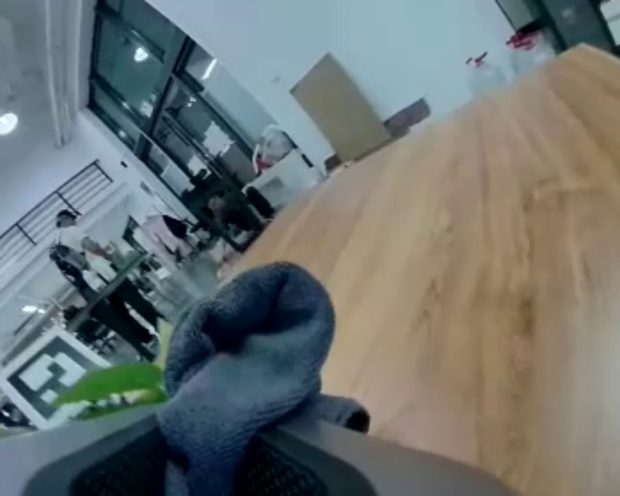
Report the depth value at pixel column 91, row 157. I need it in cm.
Somewhere near 547.2 cm.

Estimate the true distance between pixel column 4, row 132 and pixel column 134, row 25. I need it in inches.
It comes to 145.9 in.

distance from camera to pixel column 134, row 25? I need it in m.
Depth: 3.098 m.

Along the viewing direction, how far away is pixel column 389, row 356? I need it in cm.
Estimated at 25.2 cm.

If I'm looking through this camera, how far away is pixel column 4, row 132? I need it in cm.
About 298.8 cm from the camera.

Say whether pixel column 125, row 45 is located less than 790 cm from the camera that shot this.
Yes.

